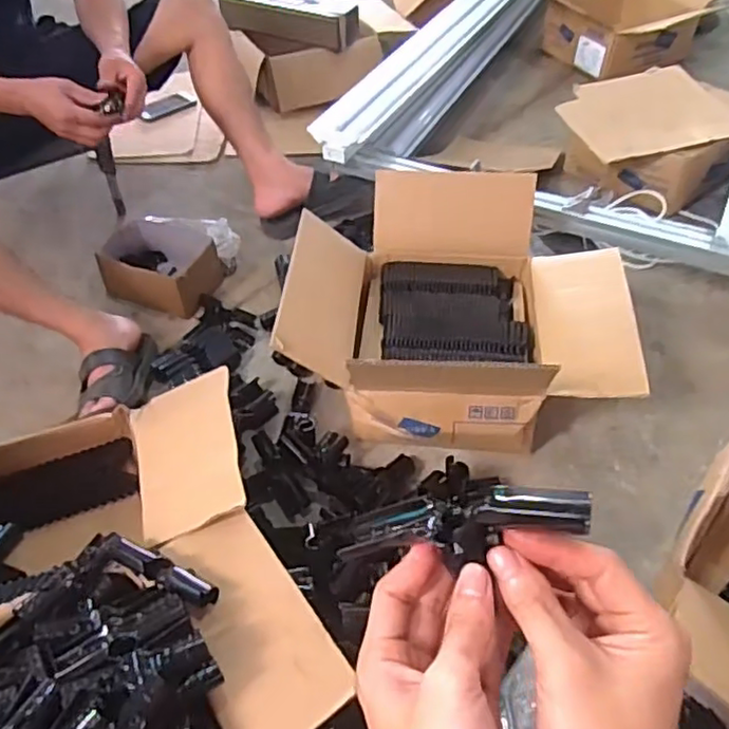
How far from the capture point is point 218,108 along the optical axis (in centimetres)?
136.9

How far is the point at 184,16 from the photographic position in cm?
133.7

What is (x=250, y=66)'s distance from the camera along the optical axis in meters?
1.637

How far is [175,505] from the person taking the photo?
0.806 metres

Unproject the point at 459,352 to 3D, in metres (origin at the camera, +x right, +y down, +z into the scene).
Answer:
(0.145, -0.019, 1.044)

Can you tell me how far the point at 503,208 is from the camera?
3.621 ft

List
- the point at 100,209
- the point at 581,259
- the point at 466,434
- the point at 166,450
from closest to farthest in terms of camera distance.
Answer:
the point at 166,450, the point at 466,434, the point at 581,259, the point at 100,209

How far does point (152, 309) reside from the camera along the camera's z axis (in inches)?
49.02

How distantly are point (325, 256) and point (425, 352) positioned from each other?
216mm

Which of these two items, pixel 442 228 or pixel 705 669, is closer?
pixel 705 669

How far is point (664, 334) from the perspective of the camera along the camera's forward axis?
120.7cm

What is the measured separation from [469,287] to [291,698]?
2.336 ft

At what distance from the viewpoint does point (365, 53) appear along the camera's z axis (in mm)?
1684

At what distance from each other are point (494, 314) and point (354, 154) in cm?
50.3

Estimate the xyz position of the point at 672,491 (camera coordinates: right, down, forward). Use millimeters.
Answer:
(435, 180, 970)

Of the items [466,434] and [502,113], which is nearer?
[466,434]

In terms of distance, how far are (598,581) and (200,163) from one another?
150.8cm

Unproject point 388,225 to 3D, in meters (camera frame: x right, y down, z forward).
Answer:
(0.040, -0.236, 1.136)

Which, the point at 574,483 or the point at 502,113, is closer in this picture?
the point at 574,483

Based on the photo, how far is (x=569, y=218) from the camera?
4.033 ft

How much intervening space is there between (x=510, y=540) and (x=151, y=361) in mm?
890

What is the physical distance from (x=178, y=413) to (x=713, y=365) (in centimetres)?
89.0

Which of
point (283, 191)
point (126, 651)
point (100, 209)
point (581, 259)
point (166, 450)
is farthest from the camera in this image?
point (100, 209)
